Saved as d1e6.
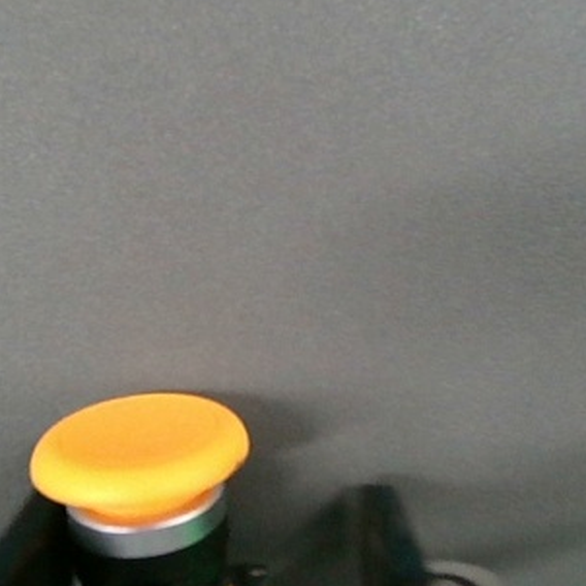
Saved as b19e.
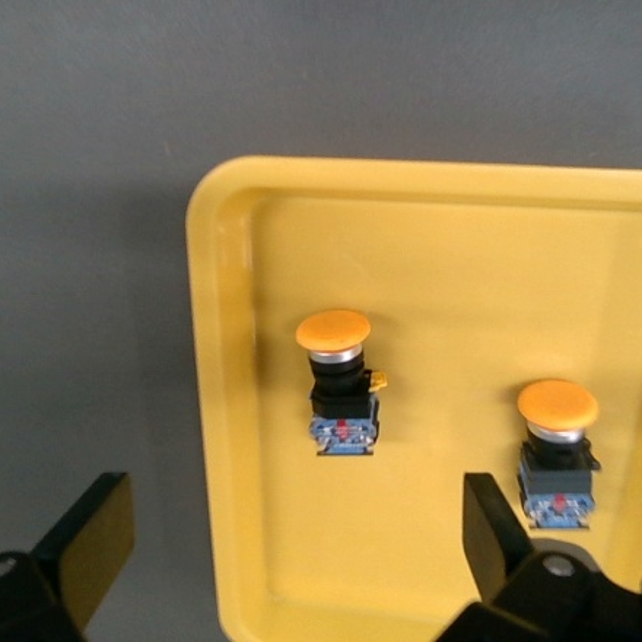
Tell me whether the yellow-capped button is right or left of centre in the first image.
Left.
